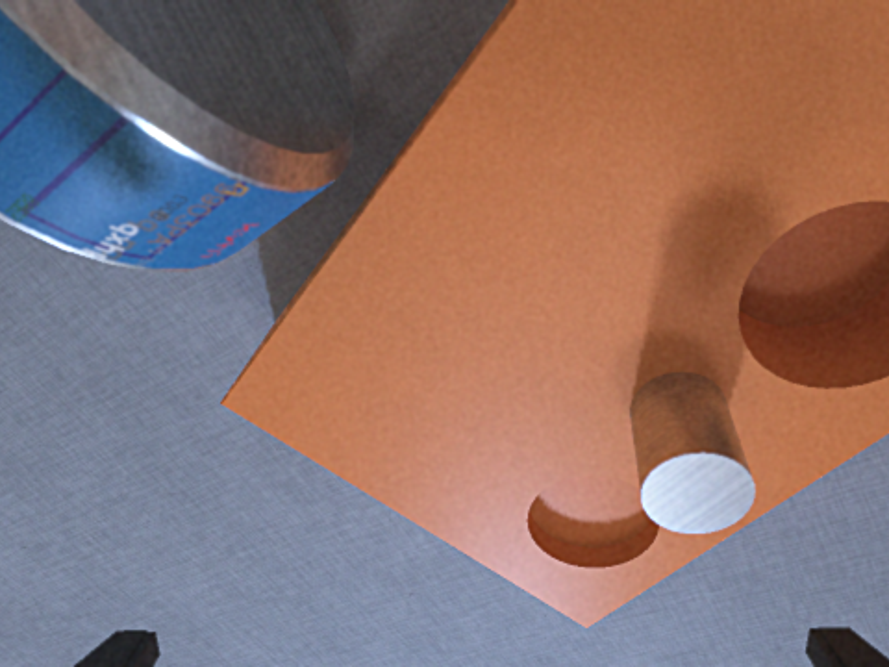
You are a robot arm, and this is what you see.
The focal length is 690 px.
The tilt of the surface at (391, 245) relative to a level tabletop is 0°.
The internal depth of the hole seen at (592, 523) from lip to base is 0.3 inches.
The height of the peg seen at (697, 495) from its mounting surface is 1.0 inches.
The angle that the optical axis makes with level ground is 57°.
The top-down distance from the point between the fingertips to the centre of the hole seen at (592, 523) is 1.9 inches.
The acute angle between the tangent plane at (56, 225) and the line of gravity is 60°.
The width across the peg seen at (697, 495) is 0.8 inches.
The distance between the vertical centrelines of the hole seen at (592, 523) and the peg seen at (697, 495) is 1.6 inches.
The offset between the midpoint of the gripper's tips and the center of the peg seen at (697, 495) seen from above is 1.5 inches.
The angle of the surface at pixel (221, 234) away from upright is 29°.
